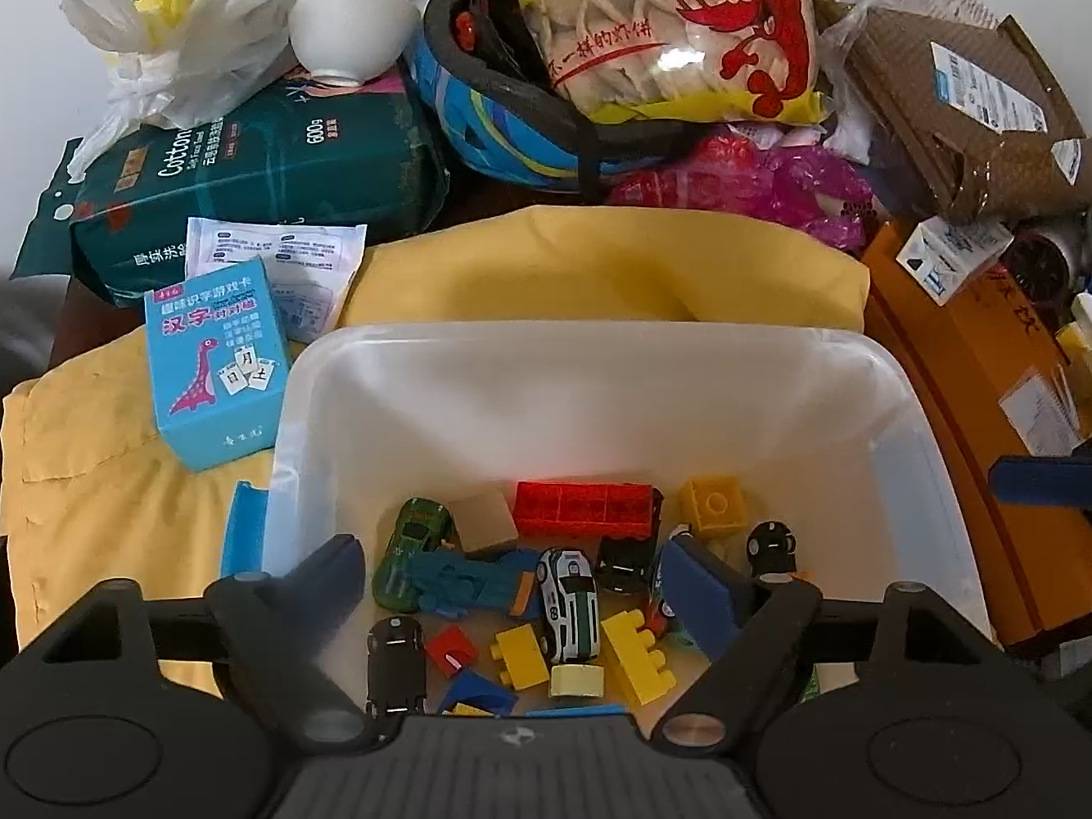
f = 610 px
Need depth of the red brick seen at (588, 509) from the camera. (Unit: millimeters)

About 315 millimeters.

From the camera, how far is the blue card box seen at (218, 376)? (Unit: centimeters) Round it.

About 30 centimeters.

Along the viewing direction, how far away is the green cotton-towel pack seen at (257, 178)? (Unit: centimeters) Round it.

It's roughly 35 centimeters from the lens.

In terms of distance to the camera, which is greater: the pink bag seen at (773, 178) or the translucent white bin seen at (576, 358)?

Probably the pink bag.

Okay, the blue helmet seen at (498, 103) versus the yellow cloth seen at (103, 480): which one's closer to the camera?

Looks like the yellow cloth.

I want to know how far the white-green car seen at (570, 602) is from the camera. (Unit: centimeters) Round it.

It's about 29 centimeters away.

